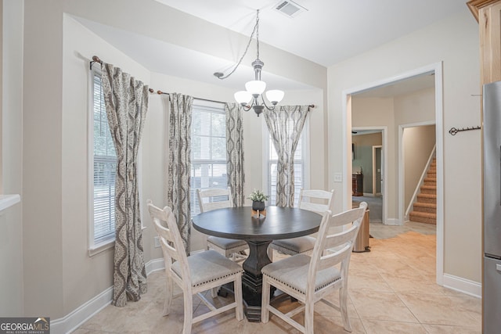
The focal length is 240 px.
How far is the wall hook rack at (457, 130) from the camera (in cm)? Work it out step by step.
Opposite edges: (449, 133), (480, 126)
Real span ≈ 32.6 cm
Span in the image = √((480 − 449)² + (133 − 126)²) = 32 px
Distance from the camera = focal length × real span / span in the image = 240 × 32.6 / 32 = 244.5 cm
